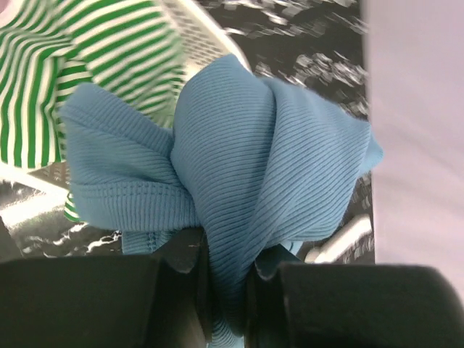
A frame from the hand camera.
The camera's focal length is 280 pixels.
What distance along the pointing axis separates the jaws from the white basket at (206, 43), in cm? 26.8
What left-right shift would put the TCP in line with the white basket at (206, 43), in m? left: 0.032
